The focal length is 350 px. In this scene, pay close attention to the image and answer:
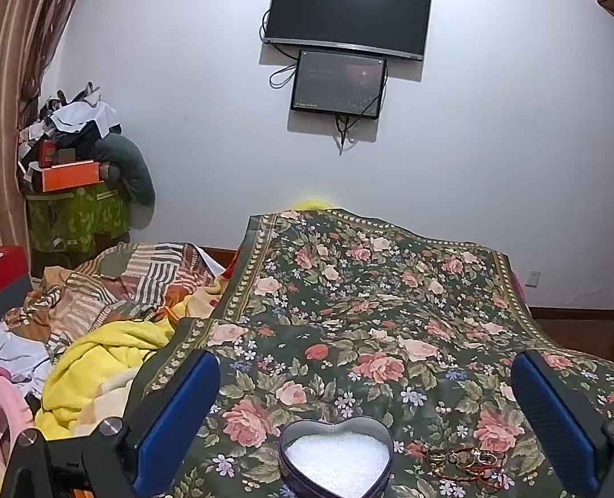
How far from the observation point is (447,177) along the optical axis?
1580 millimetres

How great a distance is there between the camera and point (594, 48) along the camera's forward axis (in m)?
1.222

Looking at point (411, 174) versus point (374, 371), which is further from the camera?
point (411, 174)

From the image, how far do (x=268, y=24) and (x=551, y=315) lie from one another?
2282mm

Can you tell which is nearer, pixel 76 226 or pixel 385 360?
pixel 385 360

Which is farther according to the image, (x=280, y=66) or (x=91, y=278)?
(x=280, y=66)

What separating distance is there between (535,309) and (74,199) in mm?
2518

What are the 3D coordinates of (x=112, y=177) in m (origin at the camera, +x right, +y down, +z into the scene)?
(-0.946, -0.334, 1.463)

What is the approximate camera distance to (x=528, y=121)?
1433 mm

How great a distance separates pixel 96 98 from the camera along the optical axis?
1.357 meters

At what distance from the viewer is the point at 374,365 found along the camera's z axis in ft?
1.287

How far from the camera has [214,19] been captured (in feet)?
4.707

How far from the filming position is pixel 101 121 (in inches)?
52.62

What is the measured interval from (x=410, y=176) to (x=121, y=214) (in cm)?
148.6

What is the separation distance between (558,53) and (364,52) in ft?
3.523

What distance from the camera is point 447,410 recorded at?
327 millimetres

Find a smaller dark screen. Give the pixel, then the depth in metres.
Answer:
[339,84], 1.429 metres

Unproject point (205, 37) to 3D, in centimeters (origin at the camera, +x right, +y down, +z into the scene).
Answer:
(-54.9, -104.6, 146.7)
